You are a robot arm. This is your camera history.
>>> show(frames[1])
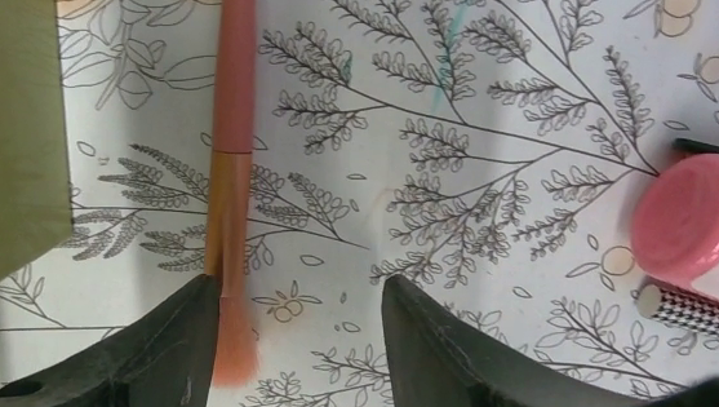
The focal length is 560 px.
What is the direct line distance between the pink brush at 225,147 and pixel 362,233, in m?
0.045 m
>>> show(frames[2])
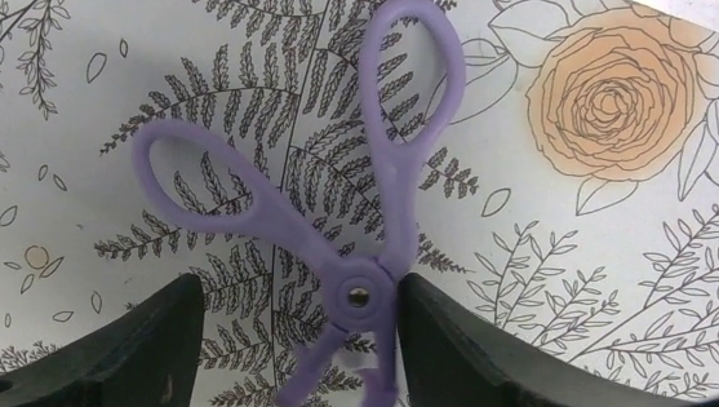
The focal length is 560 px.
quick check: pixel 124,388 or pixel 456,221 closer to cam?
Pixel 124,388
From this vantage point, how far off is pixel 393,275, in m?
0.151 m
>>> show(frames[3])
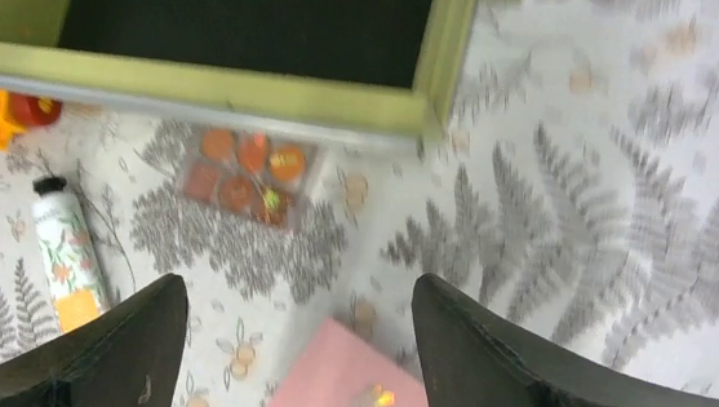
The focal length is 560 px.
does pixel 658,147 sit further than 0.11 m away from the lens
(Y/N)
Y
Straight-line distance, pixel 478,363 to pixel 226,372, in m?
0.195 m
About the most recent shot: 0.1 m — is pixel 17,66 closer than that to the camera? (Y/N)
N
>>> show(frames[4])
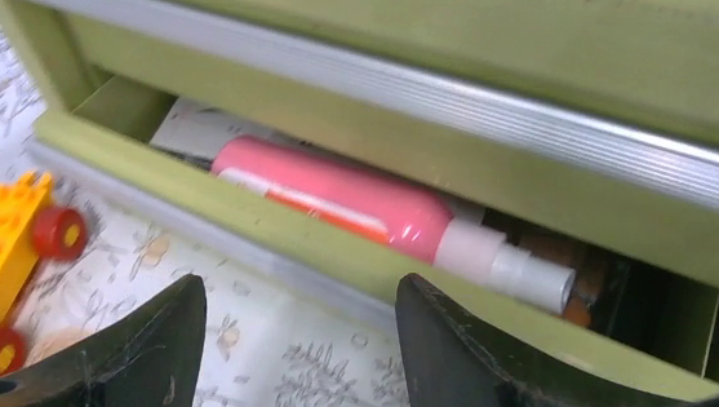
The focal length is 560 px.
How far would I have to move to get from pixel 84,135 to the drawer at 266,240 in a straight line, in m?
0.088 m
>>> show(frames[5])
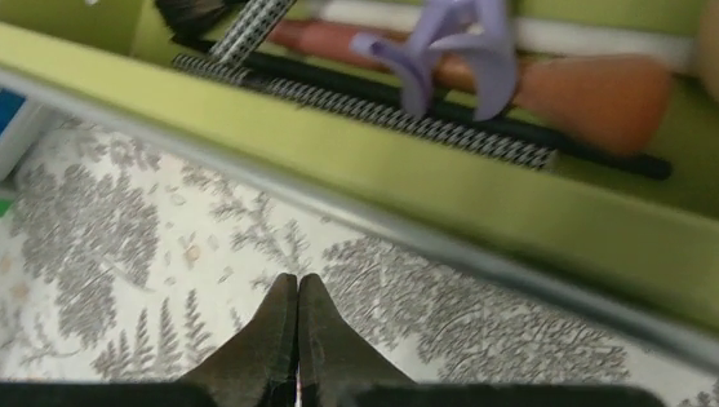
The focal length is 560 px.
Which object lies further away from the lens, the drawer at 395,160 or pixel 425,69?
Pixel 425,69
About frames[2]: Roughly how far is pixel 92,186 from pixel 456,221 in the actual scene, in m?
0.099 m
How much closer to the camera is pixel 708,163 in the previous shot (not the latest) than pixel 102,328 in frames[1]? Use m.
0.055 m
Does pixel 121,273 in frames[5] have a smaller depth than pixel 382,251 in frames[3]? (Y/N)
N
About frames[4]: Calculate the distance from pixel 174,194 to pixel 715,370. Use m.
0.168 m
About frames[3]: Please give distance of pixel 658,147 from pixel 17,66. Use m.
0.281 m
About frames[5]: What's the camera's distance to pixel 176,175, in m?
0.297 m
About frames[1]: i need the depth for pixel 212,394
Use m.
0.168 m
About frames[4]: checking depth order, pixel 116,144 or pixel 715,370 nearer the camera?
Pixel 715,370
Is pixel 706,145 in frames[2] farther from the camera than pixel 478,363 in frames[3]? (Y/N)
Y
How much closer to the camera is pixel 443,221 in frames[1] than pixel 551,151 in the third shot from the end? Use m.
0.091 m
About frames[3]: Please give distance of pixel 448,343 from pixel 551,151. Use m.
0.161 m
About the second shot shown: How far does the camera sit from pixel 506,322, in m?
0.156 m
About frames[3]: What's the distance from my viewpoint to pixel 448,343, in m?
0.112 m
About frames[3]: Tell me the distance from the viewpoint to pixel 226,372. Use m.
0.261 m
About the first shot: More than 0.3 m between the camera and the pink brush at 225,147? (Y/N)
N
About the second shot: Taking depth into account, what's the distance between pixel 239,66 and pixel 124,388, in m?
0.085 m
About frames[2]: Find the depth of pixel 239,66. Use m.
0.139 m
